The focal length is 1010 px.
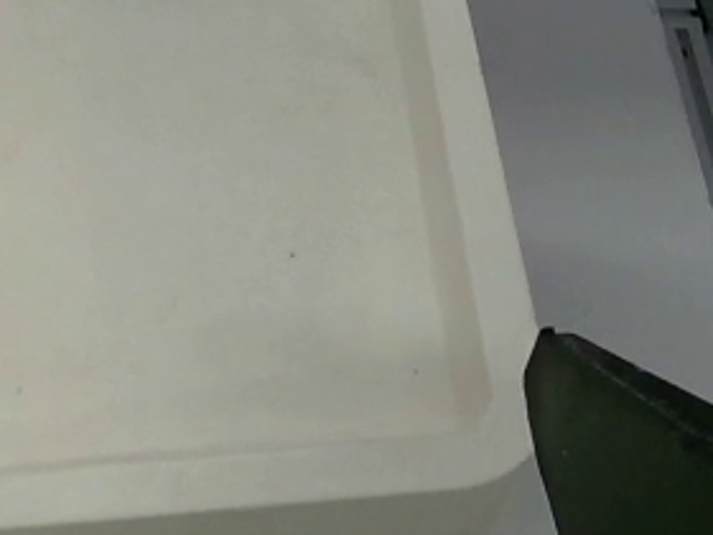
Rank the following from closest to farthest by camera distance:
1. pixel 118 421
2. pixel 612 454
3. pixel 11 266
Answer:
pixel 612 454
pixel 118 421
pixel 11 266

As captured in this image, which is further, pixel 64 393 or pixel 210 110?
pixel 210 110

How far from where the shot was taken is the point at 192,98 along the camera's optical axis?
12.91 inches

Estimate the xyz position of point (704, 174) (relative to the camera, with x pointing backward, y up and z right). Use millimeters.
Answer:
(-649, 58, 212)

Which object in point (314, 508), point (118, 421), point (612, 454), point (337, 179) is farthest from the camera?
point (337, 179)

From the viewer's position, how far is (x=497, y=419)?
24.3 cm

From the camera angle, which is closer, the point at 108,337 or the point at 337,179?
the point at 108,337

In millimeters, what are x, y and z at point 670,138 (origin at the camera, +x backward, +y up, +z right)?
(-645, 80, 192)

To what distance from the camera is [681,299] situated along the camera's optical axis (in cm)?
58.8

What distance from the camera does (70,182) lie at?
1.010ft

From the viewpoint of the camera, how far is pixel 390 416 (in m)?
0.28

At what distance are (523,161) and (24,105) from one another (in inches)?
14.64

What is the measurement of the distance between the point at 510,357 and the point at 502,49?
455 millimetres

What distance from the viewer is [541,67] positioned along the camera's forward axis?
666 millimetres

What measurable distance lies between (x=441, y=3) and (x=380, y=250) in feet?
0.26

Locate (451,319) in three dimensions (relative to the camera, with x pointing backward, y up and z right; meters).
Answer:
(-0.284, -0.014, 0.025)

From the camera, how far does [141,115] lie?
0.32 metres

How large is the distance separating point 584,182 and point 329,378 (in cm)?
38.0

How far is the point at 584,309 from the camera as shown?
57.9cm

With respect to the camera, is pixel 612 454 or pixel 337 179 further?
pixel 337 179

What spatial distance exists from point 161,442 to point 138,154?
0.10 meters

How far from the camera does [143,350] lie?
281 mm

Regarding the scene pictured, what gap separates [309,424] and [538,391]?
135 mm
